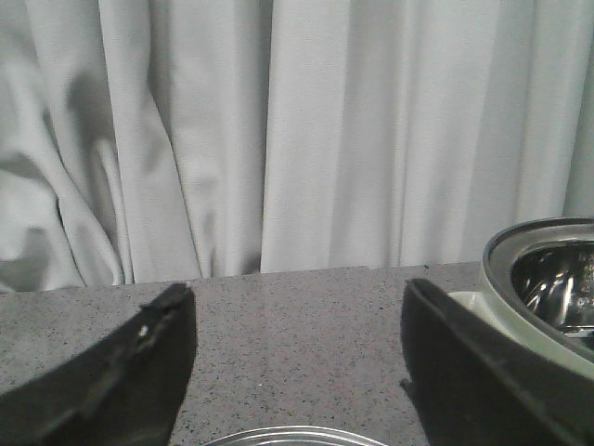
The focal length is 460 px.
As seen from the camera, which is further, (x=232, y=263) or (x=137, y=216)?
(x=232, y=263)

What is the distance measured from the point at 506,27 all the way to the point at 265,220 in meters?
0.34

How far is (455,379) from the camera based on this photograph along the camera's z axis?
3.27 inches

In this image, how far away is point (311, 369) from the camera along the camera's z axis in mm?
400

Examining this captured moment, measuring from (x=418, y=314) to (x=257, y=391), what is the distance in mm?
308

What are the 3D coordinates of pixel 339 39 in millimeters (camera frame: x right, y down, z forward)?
(44, -175, 487)

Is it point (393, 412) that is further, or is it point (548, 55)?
point (548, 55)

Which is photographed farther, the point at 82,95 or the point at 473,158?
the point at 473,158

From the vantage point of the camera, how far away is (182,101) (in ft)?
1.70

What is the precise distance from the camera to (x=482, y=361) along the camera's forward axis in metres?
0.07

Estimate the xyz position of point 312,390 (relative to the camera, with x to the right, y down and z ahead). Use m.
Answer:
(0.012, 0.151, 0.374)

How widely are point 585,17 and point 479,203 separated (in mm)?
240

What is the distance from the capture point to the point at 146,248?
1.752ft

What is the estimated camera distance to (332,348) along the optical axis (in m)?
0.43

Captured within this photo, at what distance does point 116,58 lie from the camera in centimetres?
45.6

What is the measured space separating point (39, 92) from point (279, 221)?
30.8 centimetres

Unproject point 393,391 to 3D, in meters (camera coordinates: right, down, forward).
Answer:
(0.078, 0.152, 0.375)

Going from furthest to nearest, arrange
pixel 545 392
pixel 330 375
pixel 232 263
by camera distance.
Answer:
pixel 232 263 > pixel 330 375 > pixel 545 392

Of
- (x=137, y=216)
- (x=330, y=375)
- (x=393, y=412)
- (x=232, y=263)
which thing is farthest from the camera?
(x=232, y=263)

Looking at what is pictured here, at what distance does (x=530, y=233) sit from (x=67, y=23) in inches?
18.15

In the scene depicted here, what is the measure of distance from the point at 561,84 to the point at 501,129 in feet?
0.30

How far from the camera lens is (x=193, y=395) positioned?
368 millimetres

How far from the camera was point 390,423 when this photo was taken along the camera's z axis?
0.34 meters
